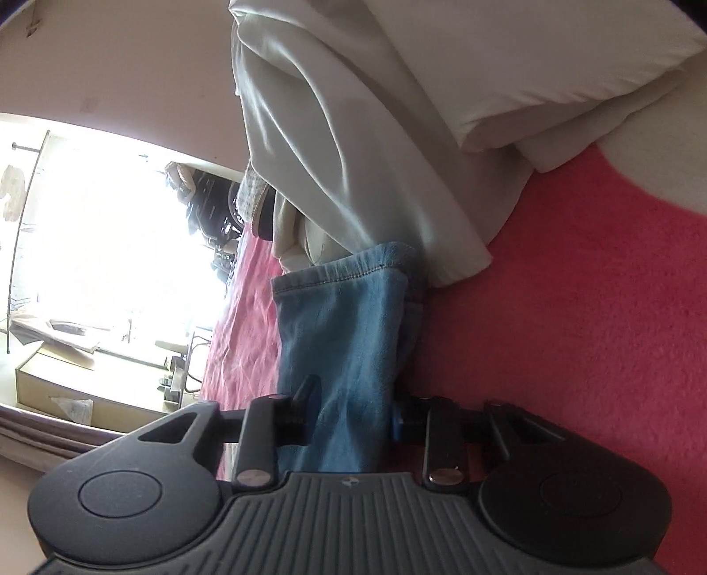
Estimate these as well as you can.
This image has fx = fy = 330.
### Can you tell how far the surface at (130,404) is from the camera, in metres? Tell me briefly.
The depth of the surface at (130,404) is 1.6 metres.

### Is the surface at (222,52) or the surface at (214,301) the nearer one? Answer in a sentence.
Looking at the surface at (222,52) and the surface at (214,301), the camera sits closer to the surface at (222,52).

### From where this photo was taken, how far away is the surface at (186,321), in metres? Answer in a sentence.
The camera sees the surface at (186,321) at a depth of 2.1 metres.

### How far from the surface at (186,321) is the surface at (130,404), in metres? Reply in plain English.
Straight-line distance, the surface at (130,404) to the surface at (186,321): 0.7 metres.

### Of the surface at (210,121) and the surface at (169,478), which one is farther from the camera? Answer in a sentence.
Between the surface at (169,478) and the surface at (210,121), the greater distance from the camera belongs to the surface at (210,121).

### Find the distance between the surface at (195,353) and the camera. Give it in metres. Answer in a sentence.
The range from the camera to the surface at (195,353) is 2.0 metres.

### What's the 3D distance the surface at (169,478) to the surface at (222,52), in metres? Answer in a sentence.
distance from the surface at (169,478) to the surface at (222,52) is roughly 1.6 metres

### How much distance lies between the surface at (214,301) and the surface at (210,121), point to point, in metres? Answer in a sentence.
The distance separating the surface at (214,301) and the surface at (210,121) is roughly 1.4 metres.

